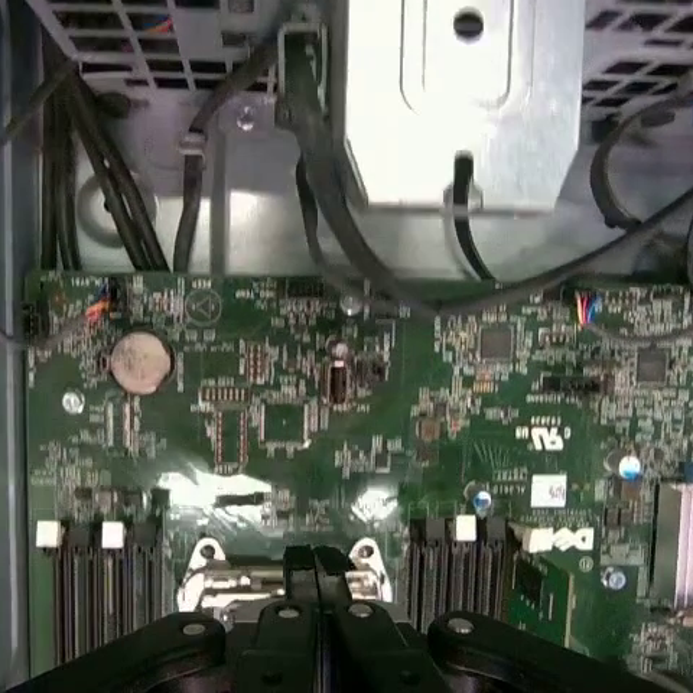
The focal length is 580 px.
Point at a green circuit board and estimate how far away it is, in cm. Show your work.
Pixel: (358, 425)
Edges: (27, 420), (657, 487)
Apparent size = √((657 - 27)² + (487 - 420)²) = 634 px
True size ≈ 22.6 cm
Distance = focal length · true size / apparent size = 580 · 22.6 / 634 = 20.7 cm
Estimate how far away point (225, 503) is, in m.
0.200
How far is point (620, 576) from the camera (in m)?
0.207
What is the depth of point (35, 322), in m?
0.184
